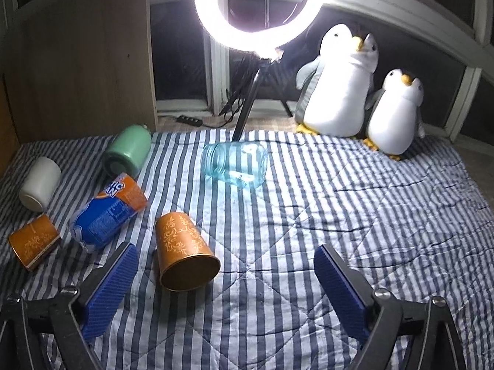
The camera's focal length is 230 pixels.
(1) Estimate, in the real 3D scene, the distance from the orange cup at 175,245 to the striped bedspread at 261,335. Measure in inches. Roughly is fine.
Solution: 6 in.
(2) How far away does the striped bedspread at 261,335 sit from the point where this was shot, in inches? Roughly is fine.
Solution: 9 in.
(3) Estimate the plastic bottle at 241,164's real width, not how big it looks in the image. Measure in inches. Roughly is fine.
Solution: 3 in.
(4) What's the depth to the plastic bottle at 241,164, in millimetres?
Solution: 363 mm.
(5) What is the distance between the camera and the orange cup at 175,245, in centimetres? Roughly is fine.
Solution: 25 cm.
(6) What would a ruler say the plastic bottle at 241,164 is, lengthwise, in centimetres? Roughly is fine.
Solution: 11 cm.
